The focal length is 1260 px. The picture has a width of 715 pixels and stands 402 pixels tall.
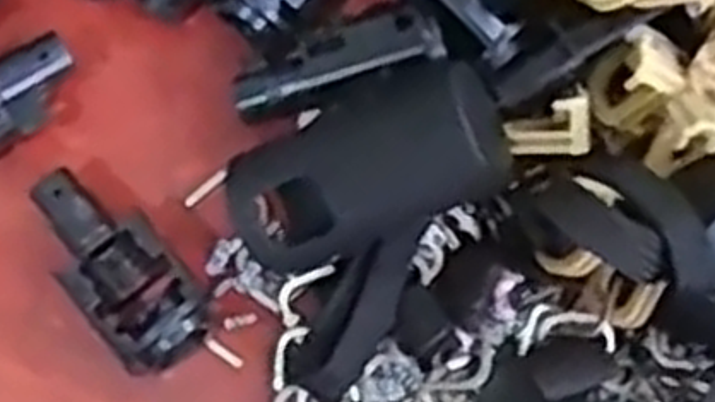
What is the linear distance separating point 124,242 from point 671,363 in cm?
13.8

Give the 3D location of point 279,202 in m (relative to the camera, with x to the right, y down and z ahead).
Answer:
(-0.019, 0.000, 0.314)

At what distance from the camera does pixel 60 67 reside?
31.3 centimetres

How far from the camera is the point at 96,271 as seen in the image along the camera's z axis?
1.013 ft

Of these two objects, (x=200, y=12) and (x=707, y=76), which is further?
(x=200, y=12)

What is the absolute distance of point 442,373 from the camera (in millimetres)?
304

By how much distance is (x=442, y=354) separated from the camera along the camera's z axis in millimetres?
304

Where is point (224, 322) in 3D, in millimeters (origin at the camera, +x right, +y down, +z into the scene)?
(-33, 30, 311)

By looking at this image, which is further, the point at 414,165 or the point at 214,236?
the point at 214,236

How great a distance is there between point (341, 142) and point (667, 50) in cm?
8.3

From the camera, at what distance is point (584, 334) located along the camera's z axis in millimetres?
305

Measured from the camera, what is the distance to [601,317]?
0.992ft

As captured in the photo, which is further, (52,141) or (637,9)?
(52,141)

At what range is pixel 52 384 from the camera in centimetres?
31.2

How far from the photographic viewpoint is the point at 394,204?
28.6 centimetres

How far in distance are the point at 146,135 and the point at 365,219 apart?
72 mm

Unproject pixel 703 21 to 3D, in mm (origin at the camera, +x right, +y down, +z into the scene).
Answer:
(83, -43, 302)

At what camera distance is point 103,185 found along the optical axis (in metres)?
0.32

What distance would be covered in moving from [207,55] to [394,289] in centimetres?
8.1

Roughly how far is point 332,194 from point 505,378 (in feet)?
0.20
